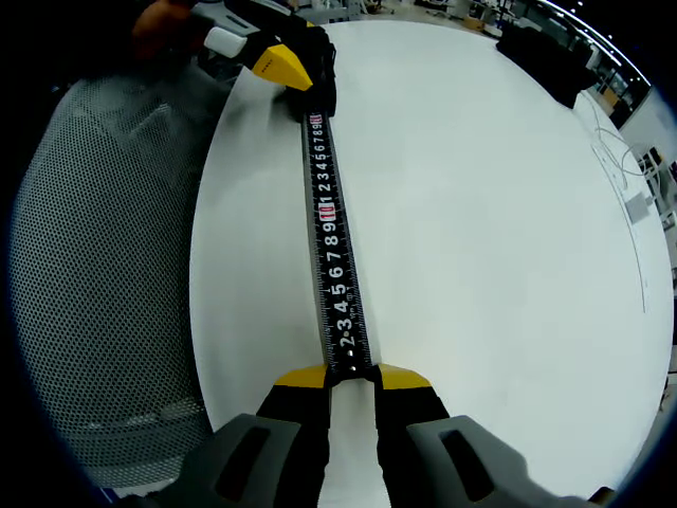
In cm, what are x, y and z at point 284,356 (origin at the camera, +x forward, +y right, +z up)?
(12.9, -3.9, -6.0)

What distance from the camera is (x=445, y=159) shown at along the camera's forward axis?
0.520ft

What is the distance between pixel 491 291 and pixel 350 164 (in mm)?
138

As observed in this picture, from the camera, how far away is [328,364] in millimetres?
108

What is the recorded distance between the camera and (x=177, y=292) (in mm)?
148

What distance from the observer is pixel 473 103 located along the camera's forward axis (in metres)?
0.18

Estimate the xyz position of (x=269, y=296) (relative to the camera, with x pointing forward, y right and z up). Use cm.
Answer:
(13.9, -5.1, -2.4)

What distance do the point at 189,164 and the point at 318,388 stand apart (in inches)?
9.40

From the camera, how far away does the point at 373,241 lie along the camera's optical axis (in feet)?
0.47

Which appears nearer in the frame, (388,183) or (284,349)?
(284,349)

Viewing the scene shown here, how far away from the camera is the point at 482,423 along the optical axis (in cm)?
10.4

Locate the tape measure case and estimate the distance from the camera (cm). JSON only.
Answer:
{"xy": [319, 95], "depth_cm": 15.2}

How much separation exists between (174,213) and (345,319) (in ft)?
0.60

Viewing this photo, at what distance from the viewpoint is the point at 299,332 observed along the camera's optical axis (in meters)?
0.13

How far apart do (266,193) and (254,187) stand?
13 mm

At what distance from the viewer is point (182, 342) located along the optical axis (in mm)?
137

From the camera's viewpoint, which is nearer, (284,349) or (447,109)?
(284,349)

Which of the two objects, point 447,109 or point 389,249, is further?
point 447,109
